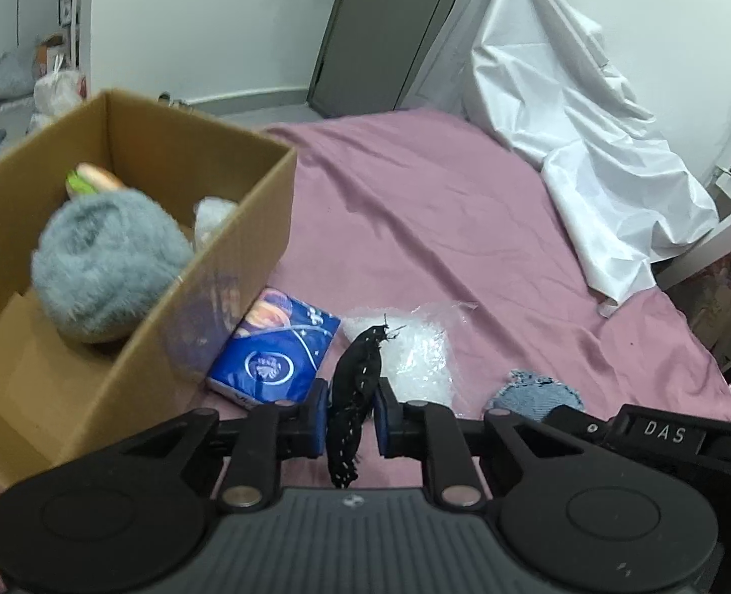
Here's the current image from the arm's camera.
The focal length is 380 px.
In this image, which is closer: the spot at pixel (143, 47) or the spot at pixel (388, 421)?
spot at pixel (388, 421)

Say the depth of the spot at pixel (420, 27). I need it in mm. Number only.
942

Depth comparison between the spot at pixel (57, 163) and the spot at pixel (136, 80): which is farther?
spot at pixel (136, 80)

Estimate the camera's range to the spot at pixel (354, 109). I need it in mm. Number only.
1272

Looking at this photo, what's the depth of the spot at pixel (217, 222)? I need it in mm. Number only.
191

